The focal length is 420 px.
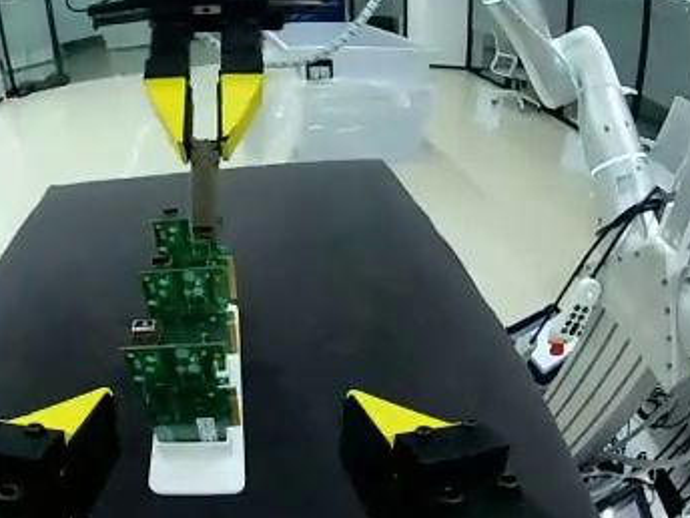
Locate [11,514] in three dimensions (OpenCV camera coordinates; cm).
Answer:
(-5.0, 4.3, 4.2)

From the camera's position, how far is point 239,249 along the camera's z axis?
57.7 cm

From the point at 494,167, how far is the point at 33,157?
3.646 meters

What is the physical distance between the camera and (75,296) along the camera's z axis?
1.505 feet

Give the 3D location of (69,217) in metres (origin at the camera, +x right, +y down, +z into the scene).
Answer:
(-0.466, -0.069, 0.608)

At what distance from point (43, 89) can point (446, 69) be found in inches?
223.31

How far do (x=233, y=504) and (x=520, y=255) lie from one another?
2.069m

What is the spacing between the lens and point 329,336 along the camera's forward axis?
1.508 feet

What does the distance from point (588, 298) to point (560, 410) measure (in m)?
0.252

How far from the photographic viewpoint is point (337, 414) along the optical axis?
14.87 inches

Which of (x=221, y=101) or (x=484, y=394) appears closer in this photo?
(x=221, y=101)

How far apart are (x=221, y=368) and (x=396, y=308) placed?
28.8 cm

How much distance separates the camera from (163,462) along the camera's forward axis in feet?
0.999

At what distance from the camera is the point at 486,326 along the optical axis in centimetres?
49.0

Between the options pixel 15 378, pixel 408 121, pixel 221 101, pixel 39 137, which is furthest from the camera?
pixel 39 137

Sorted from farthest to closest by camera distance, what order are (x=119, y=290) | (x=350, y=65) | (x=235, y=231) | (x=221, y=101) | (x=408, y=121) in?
(x=408, y=121) → (x=350, y=65) → (x=235, y=231) → (x=119, y=290) → (x=221, y=101)

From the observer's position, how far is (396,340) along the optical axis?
463 mm

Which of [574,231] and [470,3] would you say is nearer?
[574,231]

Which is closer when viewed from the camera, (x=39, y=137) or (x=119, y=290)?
(x=119, y=290)

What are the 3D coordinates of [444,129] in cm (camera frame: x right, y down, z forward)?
(92.1, -111.5, 357.4)

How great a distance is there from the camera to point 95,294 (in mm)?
469

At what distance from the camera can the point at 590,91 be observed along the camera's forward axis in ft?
2.115

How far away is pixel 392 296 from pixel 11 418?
45.5cm
